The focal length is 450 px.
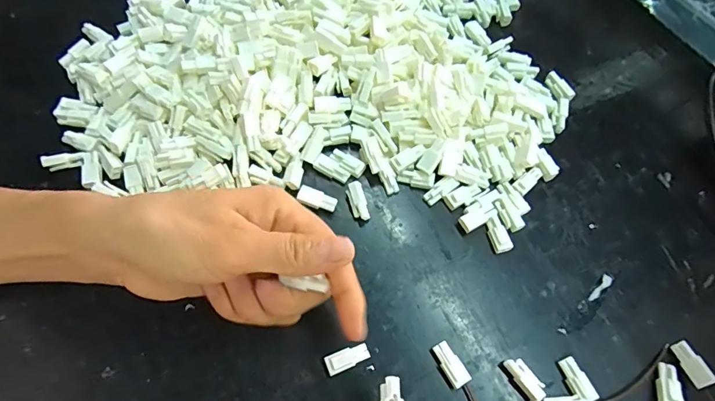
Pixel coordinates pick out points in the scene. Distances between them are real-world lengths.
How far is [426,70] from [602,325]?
0.658ft

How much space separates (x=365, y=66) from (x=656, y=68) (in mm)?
237

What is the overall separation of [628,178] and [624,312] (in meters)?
0.10

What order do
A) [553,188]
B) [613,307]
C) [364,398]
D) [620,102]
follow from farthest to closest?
[620,102] → [553,188] → [613,307] → [364,398]

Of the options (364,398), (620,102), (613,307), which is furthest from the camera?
(620,102)

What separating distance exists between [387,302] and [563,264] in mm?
117

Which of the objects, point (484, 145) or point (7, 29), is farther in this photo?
point (7, 29)

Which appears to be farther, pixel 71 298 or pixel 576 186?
pixel 576 186

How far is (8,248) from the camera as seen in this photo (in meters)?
0.22

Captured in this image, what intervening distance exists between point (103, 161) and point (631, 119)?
14.93 inches

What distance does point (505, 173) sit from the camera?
1.003 ft

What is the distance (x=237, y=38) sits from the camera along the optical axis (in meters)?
0.32

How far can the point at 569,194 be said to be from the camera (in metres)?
0.31

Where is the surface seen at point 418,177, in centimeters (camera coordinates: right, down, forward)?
(4.1, -1.5, 30.2)

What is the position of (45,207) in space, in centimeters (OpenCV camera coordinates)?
(-14.9, 0.3, 21.5)

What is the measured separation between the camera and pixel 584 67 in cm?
35.9

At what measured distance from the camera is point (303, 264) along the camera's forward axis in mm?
207

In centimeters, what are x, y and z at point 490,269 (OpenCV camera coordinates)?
(8.5, 4.4, 28.7)

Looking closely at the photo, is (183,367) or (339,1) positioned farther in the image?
(339,1)

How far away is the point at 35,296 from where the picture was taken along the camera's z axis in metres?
0.27

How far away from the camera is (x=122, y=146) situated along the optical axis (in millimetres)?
297

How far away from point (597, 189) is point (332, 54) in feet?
0.69

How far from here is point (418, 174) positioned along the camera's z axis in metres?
0.30
